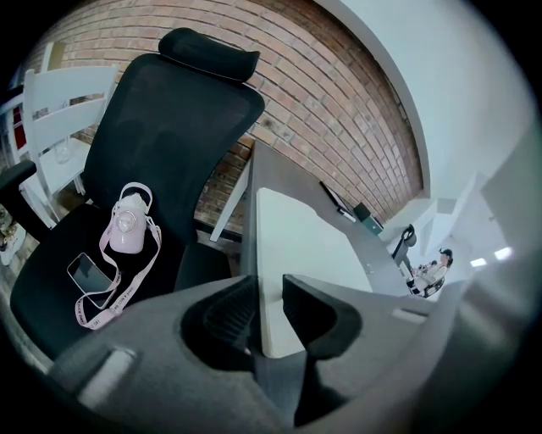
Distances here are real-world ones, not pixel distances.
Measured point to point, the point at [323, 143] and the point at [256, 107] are 39.7 cm apart.
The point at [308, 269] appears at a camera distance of 15.3 cm.
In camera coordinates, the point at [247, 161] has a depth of 59.2 cm.
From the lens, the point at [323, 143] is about 56.5 cm away.
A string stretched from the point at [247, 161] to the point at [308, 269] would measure 57.4 cm.
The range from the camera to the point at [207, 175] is 32.7 cm.
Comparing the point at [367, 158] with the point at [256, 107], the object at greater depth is the point at [367, 158].
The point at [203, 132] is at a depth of 29.7 cm.
